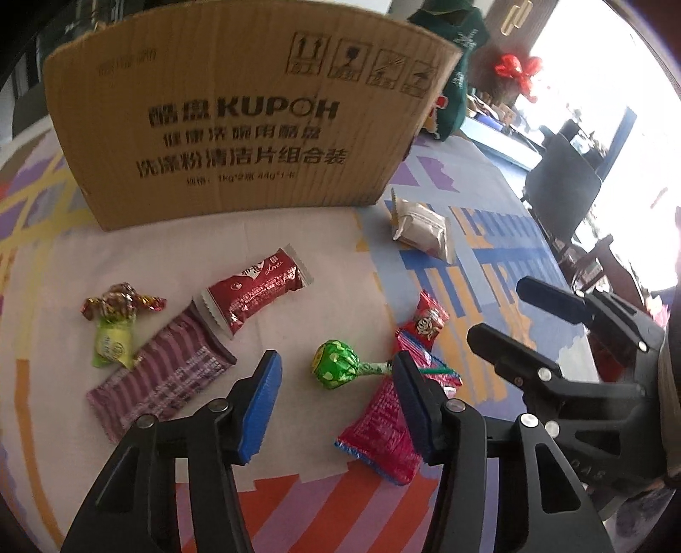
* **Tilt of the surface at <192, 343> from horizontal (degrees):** 6
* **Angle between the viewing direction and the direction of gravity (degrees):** 34
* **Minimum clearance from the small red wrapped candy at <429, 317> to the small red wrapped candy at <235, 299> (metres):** 0.063
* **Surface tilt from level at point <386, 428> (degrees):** 5
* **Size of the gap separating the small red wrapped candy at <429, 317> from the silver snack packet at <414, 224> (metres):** 0.035
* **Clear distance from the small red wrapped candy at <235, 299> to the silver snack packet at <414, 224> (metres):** 0.072
